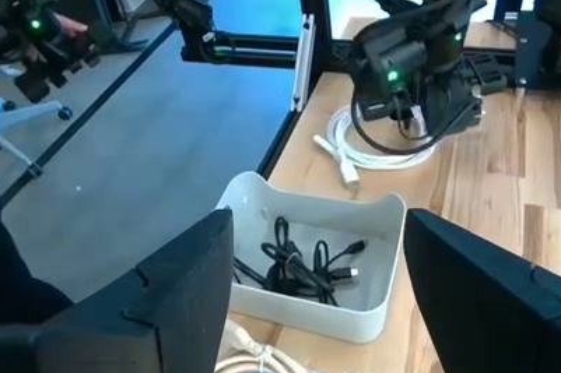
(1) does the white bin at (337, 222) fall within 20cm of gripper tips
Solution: no
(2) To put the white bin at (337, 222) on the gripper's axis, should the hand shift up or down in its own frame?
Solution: down
